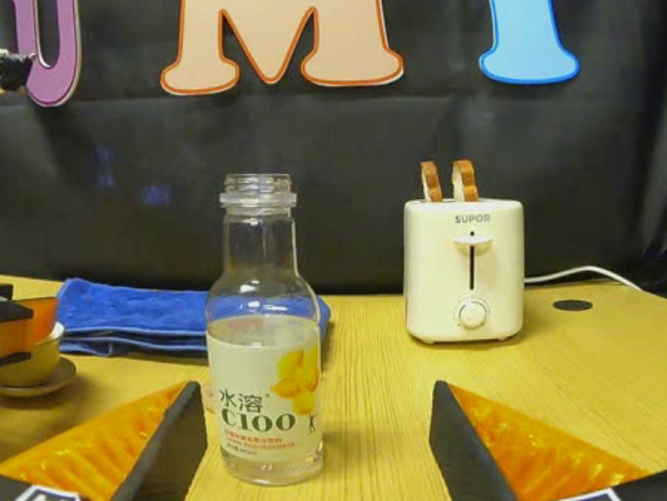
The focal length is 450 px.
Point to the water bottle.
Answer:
(265, 354)

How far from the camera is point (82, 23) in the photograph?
558mm

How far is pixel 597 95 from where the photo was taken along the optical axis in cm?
58.1

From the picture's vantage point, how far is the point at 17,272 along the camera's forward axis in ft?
2.277

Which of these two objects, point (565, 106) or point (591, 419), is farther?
point (565, 106)

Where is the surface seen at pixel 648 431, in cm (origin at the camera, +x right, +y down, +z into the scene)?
(22.8, 15.9, 23.2)

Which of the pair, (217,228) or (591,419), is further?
(217,228)

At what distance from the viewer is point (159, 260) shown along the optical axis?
0.688 metres

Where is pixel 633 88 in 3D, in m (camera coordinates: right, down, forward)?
(0.507, -0.291, 0.572)

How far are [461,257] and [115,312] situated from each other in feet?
1.299

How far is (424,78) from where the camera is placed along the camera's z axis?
59.0 cm

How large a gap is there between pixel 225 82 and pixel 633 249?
0.745 m

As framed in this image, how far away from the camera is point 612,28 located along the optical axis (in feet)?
1.774

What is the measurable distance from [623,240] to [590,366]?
407 millimetres

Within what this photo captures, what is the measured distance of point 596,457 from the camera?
0.292 feet

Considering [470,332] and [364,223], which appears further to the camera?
[364,223]

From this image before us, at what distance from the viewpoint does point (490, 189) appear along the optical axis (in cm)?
63.4

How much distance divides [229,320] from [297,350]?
0.038 metres
